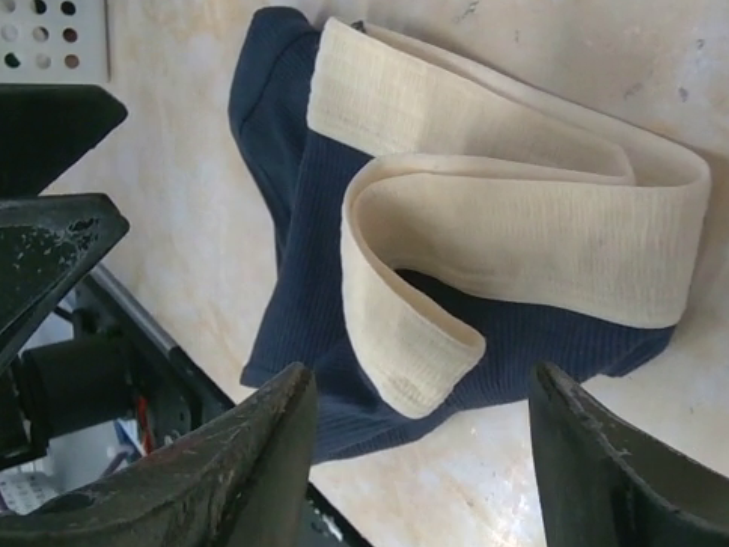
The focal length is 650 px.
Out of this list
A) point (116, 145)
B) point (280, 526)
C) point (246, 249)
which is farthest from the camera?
point (116, 145)

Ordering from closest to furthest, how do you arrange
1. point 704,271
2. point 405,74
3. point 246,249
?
point 704,271 → point 405,74 → point 246,249

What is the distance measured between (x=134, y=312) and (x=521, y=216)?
376 millimetres

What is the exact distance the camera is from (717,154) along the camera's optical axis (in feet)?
0.48

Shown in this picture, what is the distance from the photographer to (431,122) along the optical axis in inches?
8.00

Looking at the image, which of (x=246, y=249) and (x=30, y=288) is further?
(x=246, y=249)

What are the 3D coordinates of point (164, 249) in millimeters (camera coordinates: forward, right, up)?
(415, -120, 15)

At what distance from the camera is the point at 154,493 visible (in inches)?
3.09

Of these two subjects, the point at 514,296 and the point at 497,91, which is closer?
the point at 514,296

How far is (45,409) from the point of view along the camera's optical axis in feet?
1.42

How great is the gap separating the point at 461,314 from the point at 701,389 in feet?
0.21

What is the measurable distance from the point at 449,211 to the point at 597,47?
5.8cm

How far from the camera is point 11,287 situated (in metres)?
0.17

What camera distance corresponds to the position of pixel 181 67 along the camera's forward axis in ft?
1.15

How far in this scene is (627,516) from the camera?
7.2 centimetres

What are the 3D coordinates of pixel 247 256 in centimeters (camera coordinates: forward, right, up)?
(33.6, -5.7, 0.8)

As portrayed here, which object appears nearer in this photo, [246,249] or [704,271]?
[704,271]

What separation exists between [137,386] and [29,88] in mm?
288

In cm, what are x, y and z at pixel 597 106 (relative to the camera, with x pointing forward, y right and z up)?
(16.8, 6.2, 4.5)

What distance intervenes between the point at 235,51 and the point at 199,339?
17.5 cm

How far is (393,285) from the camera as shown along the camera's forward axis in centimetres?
16.2

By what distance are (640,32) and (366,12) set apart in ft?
0.35

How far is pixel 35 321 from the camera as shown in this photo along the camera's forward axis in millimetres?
177
